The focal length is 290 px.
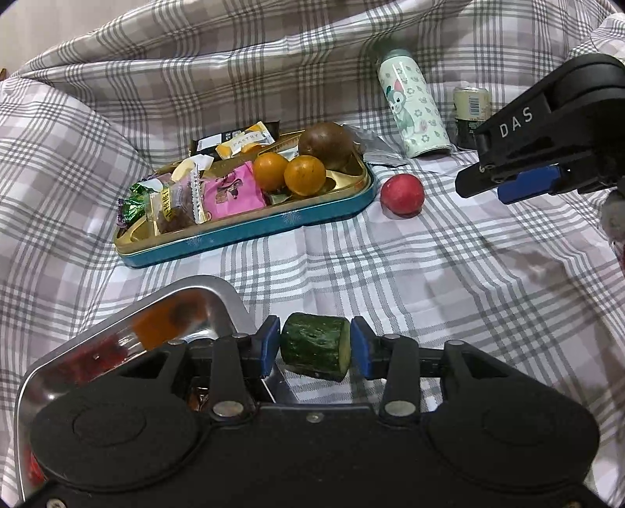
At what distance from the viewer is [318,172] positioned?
9.91 inches

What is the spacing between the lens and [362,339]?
112mm

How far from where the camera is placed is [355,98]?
0.407 metres

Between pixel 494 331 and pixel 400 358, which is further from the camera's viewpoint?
pixel 494 331

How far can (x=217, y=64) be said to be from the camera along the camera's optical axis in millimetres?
307

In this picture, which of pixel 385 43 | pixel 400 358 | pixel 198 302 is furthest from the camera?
pixel 385 43

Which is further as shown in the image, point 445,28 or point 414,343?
point 445,28

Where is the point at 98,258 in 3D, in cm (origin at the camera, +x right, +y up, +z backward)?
(-26.8, -0.4, -28.7)

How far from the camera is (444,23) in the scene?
301 millimetres

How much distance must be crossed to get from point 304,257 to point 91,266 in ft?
0.864

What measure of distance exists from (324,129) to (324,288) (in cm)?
17.8

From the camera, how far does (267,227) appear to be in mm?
272

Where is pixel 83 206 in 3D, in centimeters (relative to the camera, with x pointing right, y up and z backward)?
(-30.2, 6.3, -28.6)

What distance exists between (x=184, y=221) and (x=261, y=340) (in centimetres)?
19.8

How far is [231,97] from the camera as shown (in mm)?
386

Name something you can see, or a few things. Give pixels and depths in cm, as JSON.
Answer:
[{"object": "red fruit", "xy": [402, 194], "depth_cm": 25.4}, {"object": "brown fruit", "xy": [326, 145], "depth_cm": 29.1}, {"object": "steel tray", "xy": [219, 299], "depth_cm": 18.9}, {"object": "teal tin", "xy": [250, 231], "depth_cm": 27.1}]

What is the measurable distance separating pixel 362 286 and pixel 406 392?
14.9 cm

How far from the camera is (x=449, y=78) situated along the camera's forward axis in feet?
1.171
